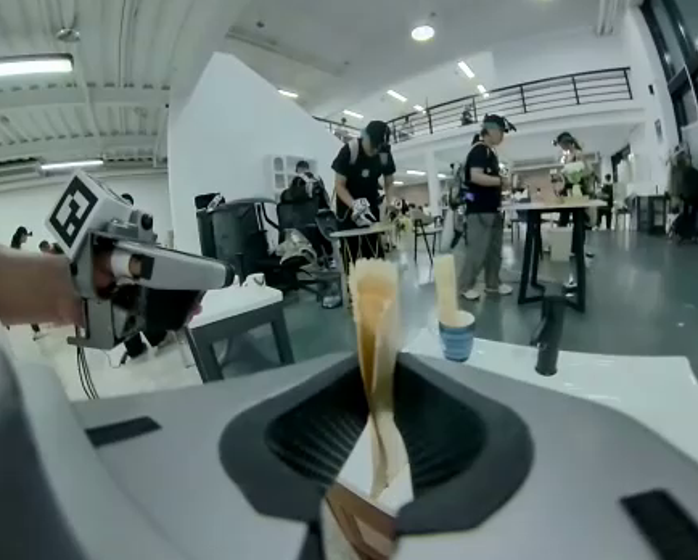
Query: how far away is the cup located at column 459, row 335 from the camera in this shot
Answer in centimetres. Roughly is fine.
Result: 45
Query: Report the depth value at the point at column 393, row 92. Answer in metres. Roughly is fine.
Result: 6.69
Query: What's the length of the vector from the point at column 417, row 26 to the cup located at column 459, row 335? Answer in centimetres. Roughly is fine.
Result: 732
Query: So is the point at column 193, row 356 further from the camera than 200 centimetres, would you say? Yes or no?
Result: No
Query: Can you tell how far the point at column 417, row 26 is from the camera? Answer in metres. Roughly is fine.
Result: 3.88
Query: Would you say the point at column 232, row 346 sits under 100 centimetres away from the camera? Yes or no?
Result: No
